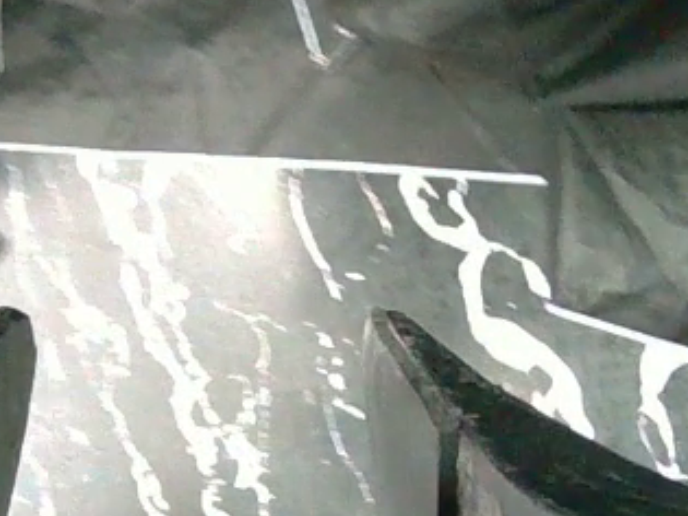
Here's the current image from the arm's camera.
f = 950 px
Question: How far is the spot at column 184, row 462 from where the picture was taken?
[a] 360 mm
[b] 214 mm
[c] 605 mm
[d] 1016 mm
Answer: a

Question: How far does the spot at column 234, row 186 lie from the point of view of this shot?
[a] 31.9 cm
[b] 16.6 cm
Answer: a

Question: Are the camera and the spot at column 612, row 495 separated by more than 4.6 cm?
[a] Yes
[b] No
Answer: a

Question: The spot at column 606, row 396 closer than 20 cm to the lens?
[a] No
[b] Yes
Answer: a

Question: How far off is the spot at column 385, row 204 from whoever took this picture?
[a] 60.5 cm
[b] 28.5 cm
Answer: b

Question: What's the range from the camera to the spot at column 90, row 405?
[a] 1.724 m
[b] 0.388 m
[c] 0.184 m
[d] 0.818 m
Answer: b

